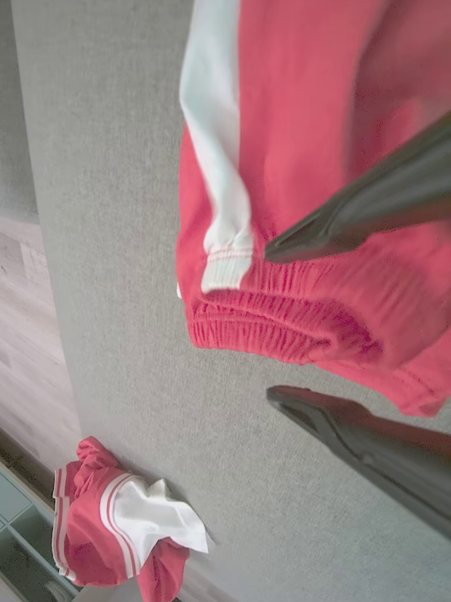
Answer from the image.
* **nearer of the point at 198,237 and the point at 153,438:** the point at 198,237
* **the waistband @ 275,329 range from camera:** 134 millimeters
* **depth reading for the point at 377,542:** 199 millimeters
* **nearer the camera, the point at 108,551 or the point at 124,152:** the point at 124,152
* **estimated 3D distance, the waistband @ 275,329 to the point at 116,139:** 142 millimeters
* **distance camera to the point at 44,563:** 1524 millimeters
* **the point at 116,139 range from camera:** 186 millimeters
